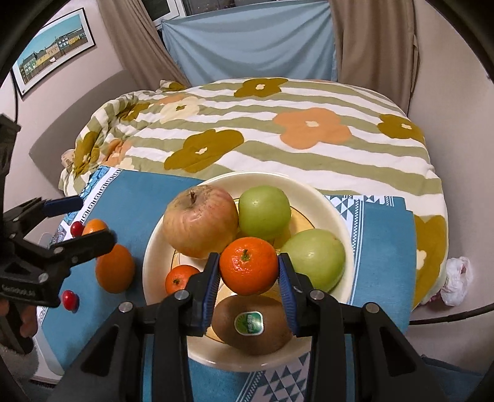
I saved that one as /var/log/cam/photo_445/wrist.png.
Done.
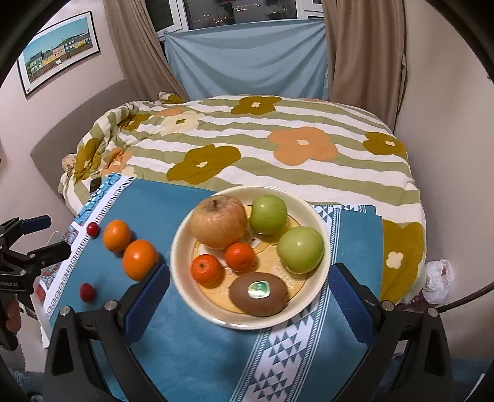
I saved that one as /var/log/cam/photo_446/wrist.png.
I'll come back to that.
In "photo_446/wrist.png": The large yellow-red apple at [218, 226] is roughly 0.072 meters across.
